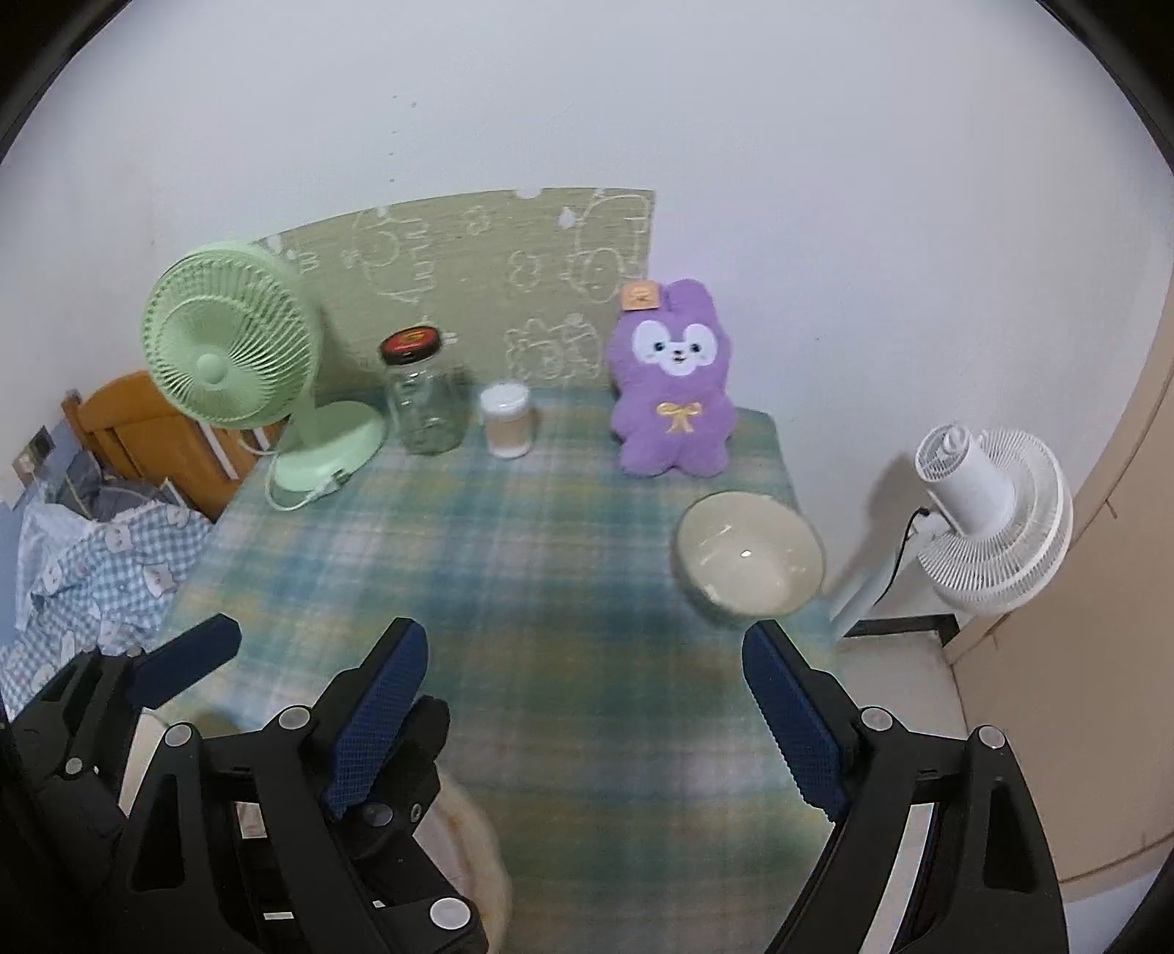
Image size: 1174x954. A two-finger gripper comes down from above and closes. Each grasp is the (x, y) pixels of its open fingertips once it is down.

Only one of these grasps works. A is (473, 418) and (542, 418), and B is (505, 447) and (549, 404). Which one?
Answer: A

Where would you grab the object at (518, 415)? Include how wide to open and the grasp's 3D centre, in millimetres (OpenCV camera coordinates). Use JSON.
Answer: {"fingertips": [[474, 423], [540, 413]], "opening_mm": 75, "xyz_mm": [-85, -94, 495]}

